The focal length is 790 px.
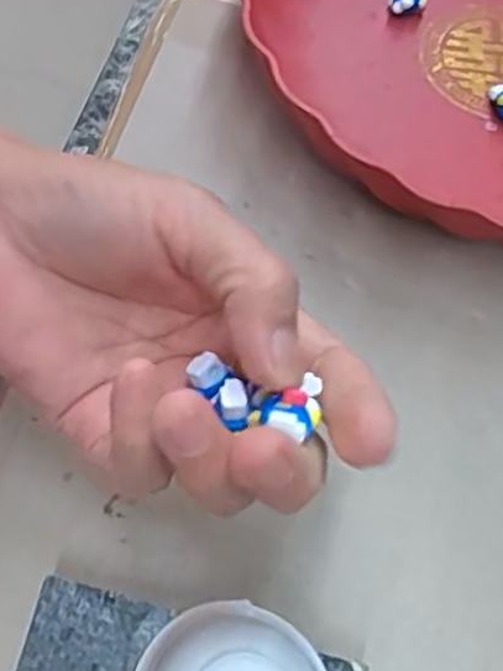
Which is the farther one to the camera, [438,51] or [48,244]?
[438,51]

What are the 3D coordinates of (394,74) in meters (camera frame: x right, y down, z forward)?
(0.065, -0.122, 0.368)

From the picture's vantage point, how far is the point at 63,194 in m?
0.211

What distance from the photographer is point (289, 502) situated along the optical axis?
19.9cm

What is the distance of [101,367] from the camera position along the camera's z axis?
227 millimetres

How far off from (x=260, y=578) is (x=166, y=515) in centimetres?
3.6

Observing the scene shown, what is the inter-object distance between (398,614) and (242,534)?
0.054 metres

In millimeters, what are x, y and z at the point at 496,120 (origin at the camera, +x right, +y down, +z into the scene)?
(106, -96, 357)

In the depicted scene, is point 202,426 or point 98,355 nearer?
point 202,426

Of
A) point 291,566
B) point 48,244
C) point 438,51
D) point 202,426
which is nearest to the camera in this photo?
point 202,426

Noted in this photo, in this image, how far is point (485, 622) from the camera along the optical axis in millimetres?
271

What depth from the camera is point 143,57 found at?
35.7 cm

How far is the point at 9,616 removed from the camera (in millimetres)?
254

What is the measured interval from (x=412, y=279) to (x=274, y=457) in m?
0.159

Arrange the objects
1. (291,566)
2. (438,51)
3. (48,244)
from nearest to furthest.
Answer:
(48,244) → (291,566) → (438,51)

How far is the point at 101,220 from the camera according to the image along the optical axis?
208 mm

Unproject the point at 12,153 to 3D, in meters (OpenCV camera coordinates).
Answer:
(-0.071, -0.054, 0.226)

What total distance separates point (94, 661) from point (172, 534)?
0.048 metres

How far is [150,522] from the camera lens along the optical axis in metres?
0.271

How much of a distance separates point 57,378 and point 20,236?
0.042 metres

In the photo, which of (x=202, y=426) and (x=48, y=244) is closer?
(x=202, y=426)

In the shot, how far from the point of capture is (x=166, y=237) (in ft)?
0.665
